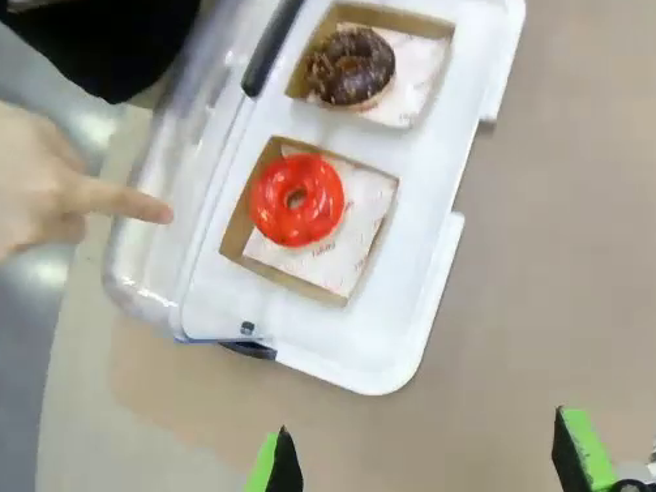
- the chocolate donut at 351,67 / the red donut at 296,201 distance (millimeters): 148
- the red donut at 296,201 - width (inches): 3.6
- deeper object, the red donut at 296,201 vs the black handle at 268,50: red donut
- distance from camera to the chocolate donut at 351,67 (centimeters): 43.8
